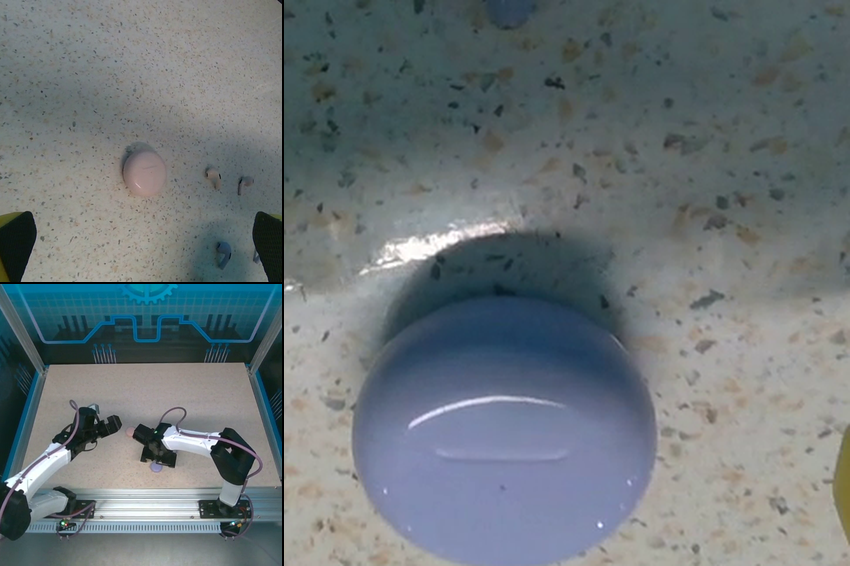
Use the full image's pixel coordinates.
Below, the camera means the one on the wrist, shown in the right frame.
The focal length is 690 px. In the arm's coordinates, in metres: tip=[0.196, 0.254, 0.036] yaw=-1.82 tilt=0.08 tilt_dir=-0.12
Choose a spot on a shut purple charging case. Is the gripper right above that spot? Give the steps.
Shut purple charging case: at (504, 428)
Going straight down, the gripper lands at: (533, 419)
Error right in the image ~ -0.005 m
Error up in the image ~ -0.001 m
Image right, in the arm's axes = (cos(yaw), sin(yaw)) = (cos(-1.82), sin(-1.82)) = (-0.247, -0.969)
Image up, in the arm's axes = (-sin(yaw), cos(yaw)) = (0.969, -0.247)
Move = error right * image right + error up * image up = -0.005 * (-0.247, -0.969) + (-0.001) * (0.969, -0.247) = (0.000, 0.005) m
Target = tip + move = (0.196, 0.254) + (0.000, 0.005) = (0.196, 0.259) m
Distance to move = sqrt(0.000**2 + 0.005**2) = 0.005 m
Lined up (within 0.02 m)? 0.005 < 0.02, so yes
